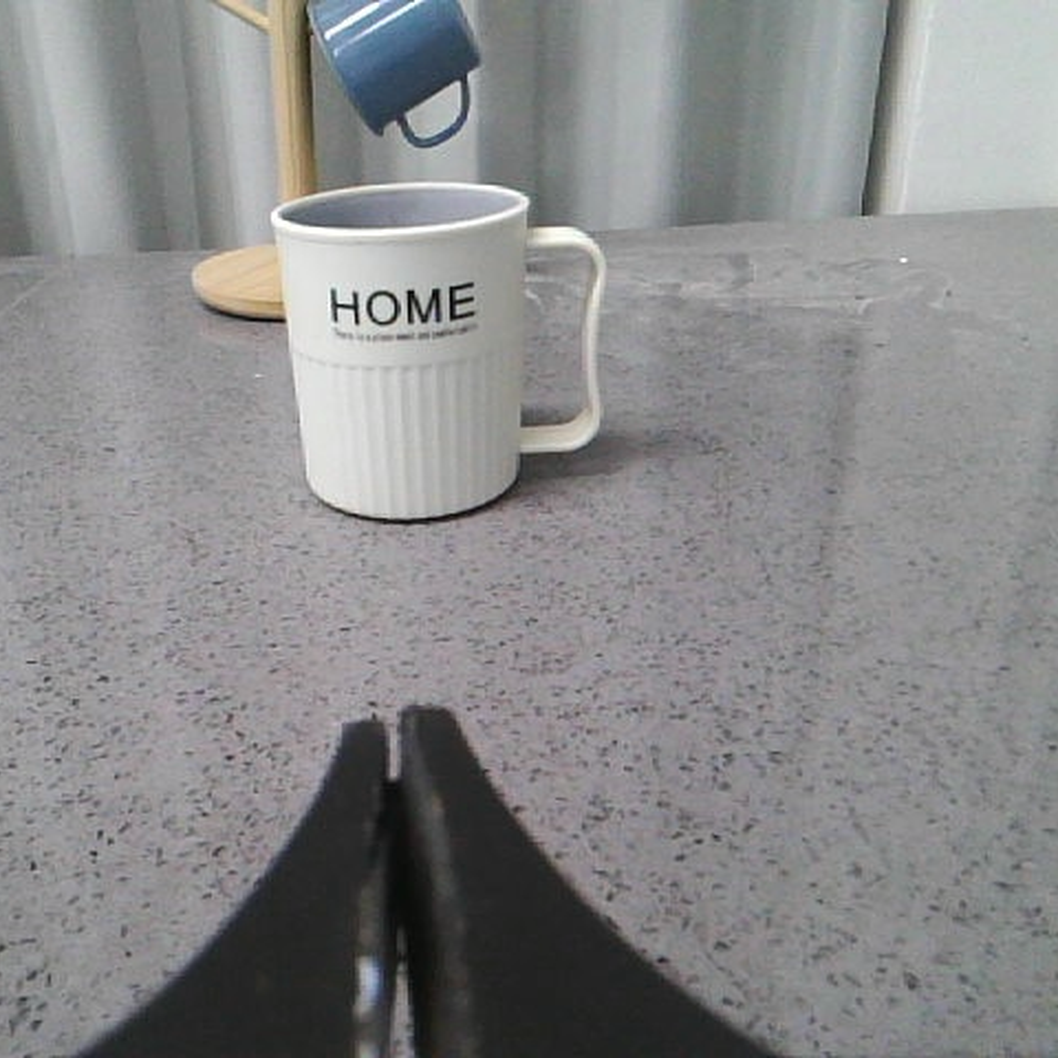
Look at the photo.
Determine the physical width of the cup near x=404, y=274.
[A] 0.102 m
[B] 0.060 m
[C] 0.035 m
A
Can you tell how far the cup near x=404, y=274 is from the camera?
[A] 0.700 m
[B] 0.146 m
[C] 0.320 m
C
